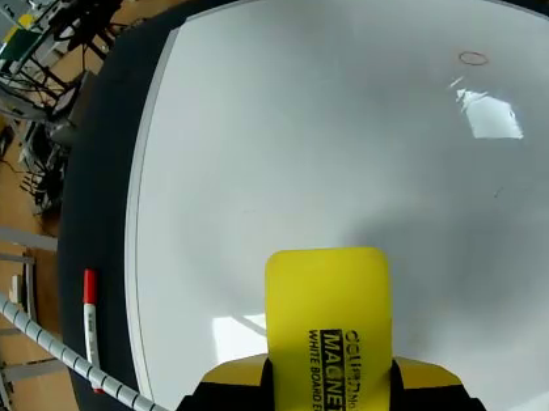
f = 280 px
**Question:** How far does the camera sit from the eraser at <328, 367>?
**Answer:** 8.4 cm

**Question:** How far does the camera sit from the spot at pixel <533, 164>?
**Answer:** 16.6 cm

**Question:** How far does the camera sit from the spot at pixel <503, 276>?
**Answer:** 15.3 cm

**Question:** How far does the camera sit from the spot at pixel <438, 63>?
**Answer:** 21.6 cm

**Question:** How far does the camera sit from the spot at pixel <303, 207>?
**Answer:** 21.0 cm

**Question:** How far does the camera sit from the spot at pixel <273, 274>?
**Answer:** 10.1 cm

